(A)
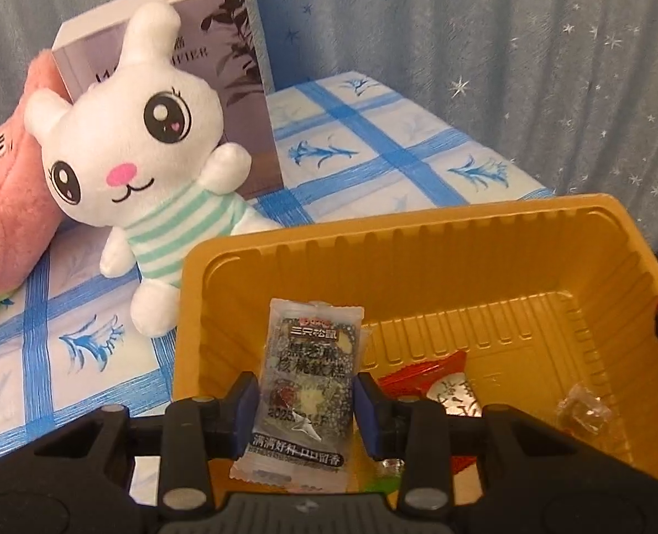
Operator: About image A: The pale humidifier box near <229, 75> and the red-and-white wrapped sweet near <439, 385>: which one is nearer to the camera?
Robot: The red-and-white wrapped sweet.
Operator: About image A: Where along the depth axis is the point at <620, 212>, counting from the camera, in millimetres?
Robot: 215 millimetres.
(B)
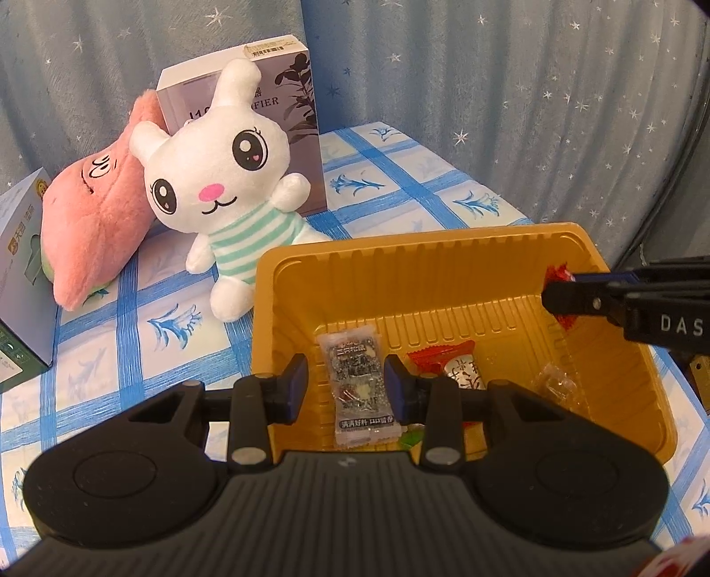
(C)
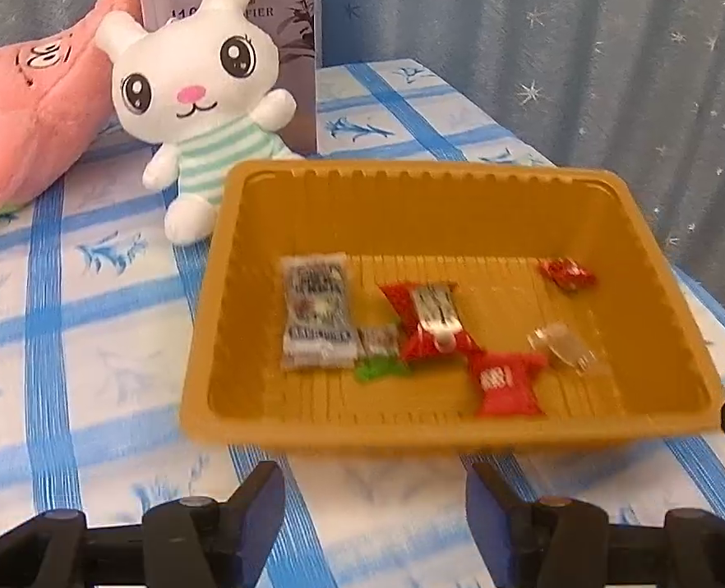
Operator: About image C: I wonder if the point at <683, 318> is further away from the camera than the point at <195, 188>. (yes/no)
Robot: No.
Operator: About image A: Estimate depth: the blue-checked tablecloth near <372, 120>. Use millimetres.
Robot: 420 millimetres.
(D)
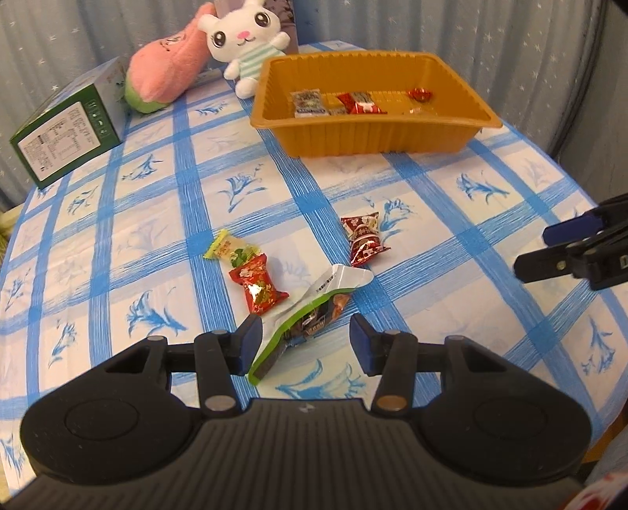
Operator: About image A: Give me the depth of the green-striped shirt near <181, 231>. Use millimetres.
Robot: 230 millimetres.
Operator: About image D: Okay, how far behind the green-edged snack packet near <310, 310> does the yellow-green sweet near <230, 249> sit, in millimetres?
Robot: 54 millimetres.
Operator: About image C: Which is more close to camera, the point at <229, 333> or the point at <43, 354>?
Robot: The point at <229, 333>.
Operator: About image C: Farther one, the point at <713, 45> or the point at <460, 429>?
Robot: The point at <713, 45>.
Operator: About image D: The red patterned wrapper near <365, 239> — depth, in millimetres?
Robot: 233 millimetres.
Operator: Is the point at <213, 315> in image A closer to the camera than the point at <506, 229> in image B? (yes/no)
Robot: Yes.
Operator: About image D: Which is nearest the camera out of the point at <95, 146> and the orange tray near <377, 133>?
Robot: The orange tray near <377, 133>.
